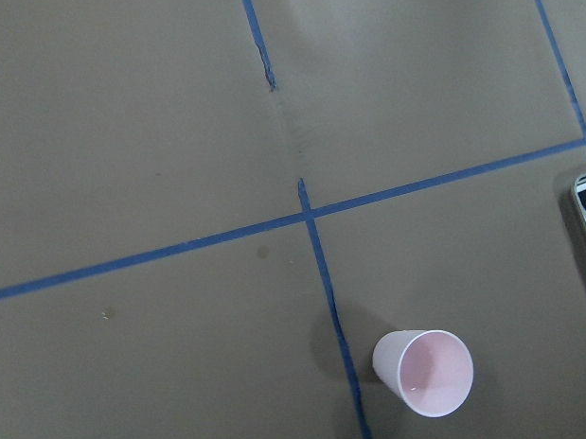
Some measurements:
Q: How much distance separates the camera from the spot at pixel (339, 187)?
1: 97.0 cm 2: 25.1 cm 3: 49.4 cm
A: 3
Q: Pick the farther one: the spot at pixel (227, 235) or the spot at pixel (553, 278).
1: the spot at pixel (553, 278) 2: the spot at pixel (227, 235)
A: 1
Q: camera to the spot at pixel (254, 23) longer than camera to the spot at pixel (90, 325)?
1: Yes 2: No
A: 1
